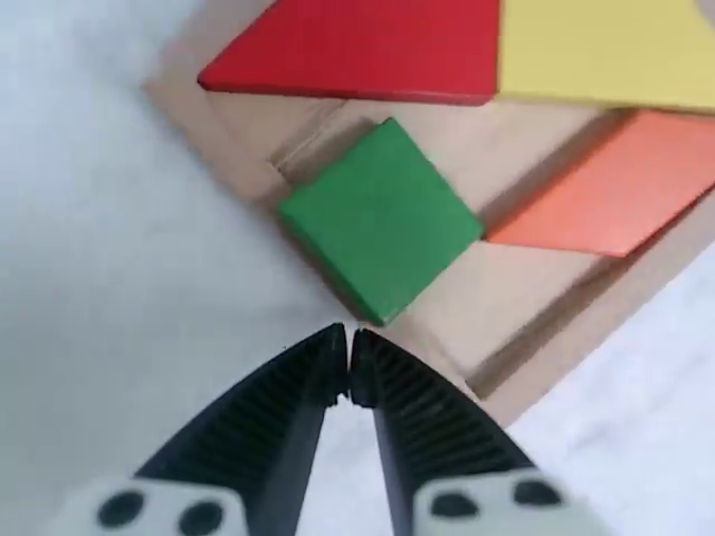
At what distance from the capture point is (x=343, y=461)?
0.136 meters

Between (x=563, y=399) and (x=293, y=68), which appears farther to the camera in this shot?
(x=563, y=399)

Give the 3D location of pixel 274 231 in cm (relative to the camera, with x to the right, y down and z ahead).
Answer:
(-2.3, -0.9, 12.3)

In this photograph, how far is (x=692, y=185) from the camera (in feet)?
0.411

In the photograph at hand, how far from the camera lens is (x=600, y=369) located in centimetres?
13.9

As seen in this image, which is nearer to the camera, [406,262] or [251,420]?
[251,420]

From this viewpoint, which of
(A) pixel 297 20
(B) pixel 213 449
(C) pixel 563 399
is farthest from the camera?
(C) pixel 563 399

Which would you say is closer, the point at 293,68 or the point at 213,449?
the point at 213,449

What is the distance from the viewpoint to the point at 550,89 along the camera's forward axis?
12.0cm

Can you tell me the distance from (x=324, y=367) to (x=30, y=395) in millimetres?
79

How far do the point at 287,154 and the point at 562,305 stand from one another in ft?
0.265

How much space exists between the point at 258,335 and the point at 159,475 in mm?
54

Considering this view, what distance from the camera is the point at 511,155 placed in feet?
0.421

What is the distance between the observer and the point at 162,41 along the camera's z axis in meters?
0.123

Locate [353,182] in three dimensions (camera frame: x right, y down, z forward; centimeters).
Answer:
(-0.4, -2.0, 11.7)

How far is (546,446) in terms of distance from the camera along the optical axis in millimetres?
140

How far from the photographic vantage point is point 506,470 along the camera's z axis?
0.265 ft

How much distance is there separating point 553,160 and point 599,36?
30 millimetres

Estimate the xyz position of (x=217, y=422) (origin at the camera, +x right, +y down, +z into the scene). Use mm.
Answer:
(-28, 28, 92)

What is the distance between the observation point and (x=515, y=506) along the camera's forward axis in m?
0.073

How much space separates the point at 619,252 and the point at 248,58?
3.96 inches

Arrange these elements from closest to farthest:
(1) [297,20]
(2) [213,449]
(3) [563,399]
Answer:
(2) [213,449], (1) [297,20], (3) [563,399]

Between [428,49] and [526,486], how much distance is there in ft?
0.309
